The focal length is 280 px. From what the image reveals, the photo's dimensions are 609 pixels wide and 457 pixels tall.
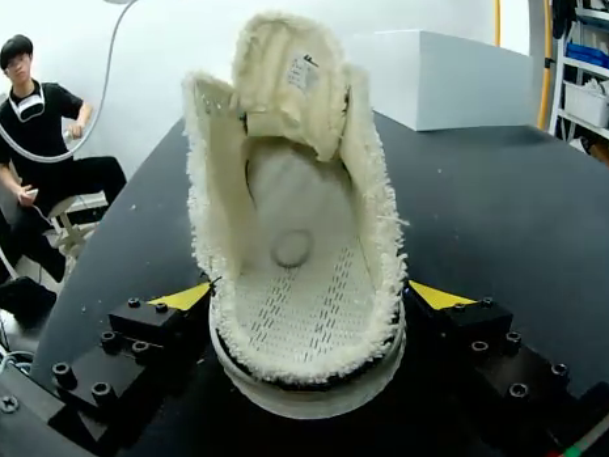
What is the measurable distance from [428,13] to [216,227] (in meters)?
1.860

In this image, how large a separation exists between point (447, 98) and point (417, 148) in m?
0.121

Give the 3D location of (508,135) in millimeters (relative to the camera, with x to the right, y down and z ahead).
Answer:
(322, -134, 329)

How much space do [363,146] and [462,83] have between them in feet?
1.103

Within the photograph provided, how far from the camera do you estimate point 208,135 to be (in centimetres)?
11.0

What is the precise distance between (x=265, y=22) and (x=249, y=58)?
2.2 centimetres

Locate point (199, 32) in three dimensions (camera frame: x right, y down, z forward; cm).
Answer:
(-57.6, -101.7, 111.8)

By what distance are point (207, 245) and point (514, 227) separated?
198 millimetres

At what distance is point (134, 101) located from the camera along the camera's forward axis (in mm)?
1258

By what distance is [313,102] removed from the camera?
131 mm

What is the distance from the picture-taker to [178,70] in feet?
3.998

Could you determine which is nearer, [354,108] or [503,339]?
[503,339]

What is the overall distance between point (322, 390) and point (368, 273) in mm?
62

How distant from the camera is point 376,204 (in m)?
0.097

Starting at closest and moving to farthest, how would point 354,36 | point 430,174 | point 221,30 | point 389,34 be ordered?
point 430,174 < point 389,34 < point 354,36 < point 221,30

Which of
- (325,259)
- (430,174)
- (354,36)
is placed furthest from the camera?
(354,36)

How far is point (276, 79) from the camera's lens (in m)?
0.136

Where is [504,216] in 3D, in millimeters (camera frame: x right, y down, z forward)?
(153, -4, 172)

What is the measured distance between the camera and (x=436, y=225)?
17.3 cm

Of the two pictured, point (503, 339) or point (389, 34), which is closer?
point (503, 339)

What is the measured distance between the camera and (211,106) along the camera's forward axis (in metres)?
0.117

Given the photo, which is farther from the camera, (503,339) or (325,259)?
(325,259)

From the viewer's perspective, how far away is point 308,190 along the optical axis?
0.149 m
